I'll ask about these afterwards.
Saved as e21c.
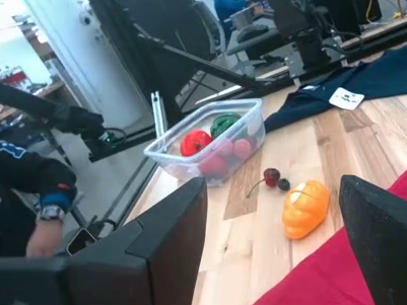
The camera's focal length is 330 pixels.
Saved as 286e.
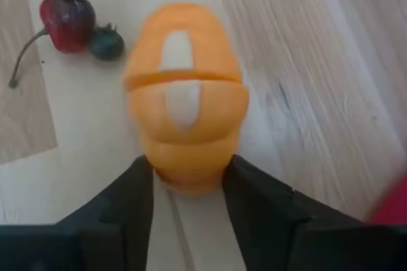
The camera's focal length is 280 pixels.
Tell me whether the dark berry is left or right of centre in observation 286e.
Left.
